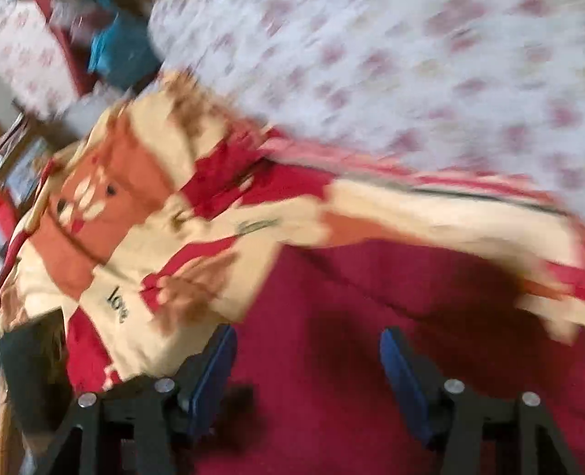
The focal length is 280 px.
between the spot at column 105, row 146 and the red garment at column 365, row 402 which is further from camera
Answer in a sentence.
Between the spot at column 105, row 146 and the red garment at column 365, row 402, the greater distance from the camera belongs to the spot at column 105, row 146.

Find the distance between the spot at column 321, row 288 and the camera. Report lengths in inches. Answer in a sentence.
From where the picture was taken, the spot at column 321, row 288 is about 7.6 in away.

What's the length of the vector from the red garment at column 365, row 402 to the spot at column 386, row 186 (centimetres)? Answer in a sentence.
The distance from the red garment at column 365, row 402 to the spot at column 386, row 186 is 20.2 cm.

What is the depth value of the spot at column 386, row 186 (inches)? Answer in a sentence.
The depth of the spot at column 386, row 186 is 10.5 in.

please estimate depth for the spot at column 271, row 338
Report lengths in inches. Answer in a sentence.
The range from the camera to the spot at column 271, row 338 is 6.8 in.

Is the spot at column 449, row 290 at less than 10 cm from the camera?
no

